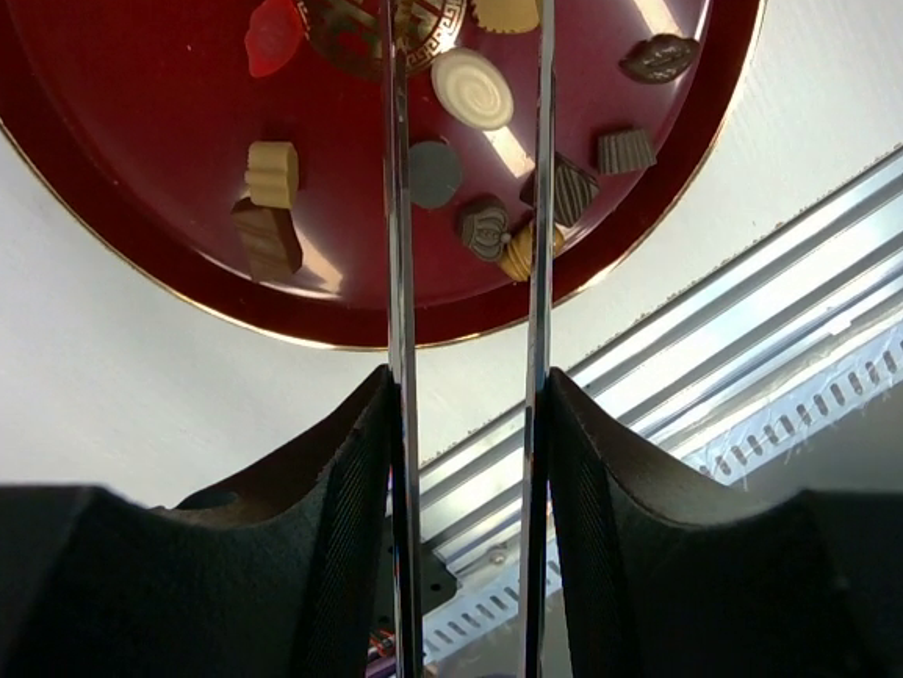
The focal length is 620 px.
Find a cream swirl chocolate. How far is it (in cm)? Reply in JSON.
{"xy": [471, 88], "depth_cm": 24.8}
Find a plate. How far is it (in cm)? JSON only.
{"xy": [135, 263], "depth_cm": 25.2}
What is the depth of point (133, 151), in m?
0.258
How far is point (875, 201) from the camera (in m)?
0.309
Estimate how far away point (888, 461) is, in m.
0.379
